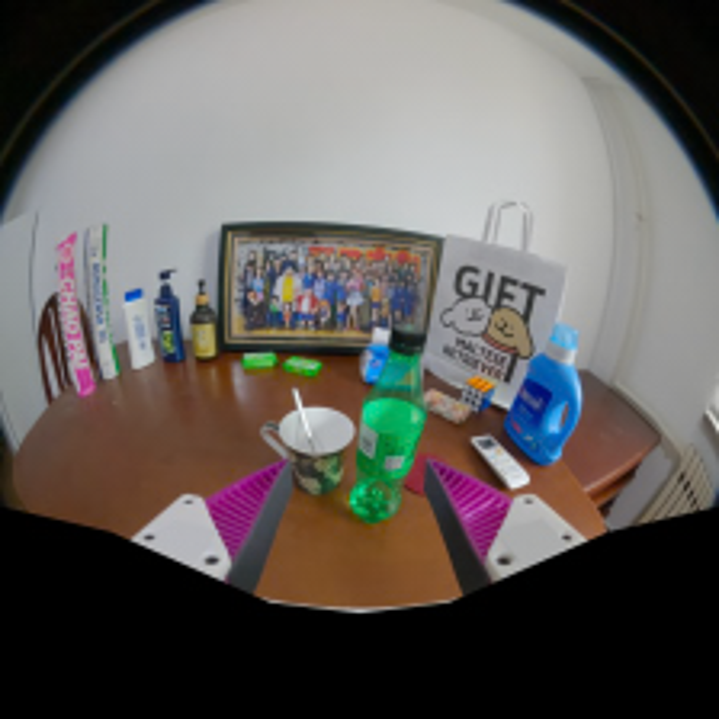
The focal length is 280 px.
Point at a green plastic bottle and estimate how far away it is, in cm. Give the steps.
Location: (393, 412)
Endpoints: (361, 420), (421, 430)
Size in pixels = sqrt((421 - 361)**2 + (430 - 420)**2) = 61 px
Actual size ~ 5.7 cm
Distance = focal length * actual size / size in pixels = 280 * 5.7 / 61 = 26.2 cm
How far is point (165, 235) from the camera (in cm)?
63.4
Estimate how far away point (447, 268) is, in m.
0.623
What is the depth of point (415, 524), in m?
0.313
